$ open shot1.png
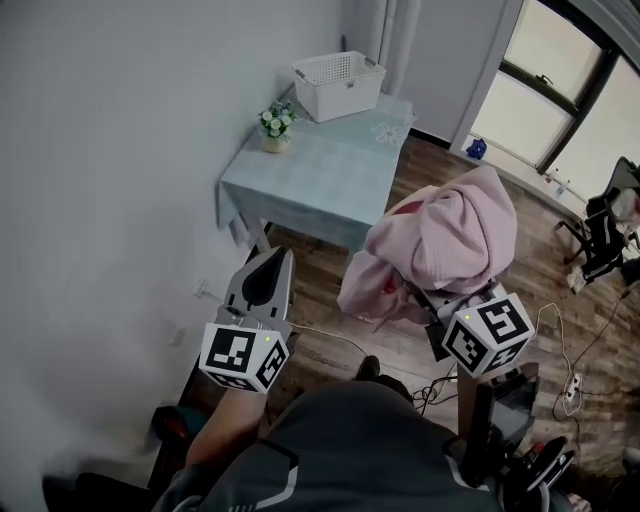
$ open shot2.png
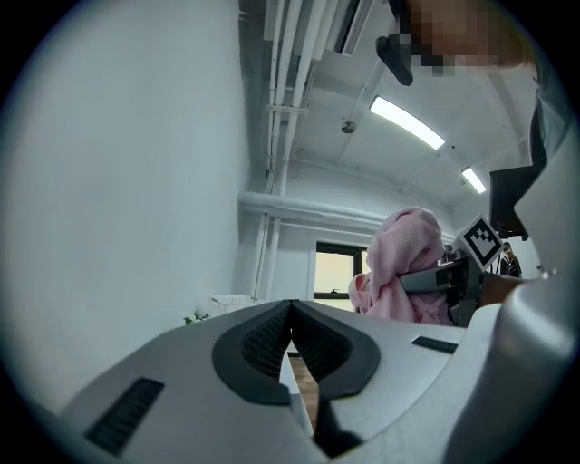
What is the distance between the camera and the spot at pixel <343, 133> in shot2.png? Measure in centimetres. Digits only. 187
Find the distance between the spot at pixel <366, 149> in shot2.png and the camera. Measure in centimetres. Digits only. 206
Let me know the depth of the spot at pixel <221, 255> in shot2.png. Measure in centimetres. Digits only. 129
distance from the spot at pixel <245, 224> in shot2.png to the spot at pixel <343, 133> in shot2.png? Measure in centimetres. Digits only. 217
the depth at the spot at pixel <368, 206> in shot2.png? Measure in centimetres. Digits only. 229
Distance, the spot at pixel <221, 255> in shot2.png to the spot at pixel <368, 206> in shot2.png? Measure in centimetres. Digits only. 247
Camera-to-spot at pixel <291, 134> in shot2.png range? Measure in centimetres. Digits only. 144
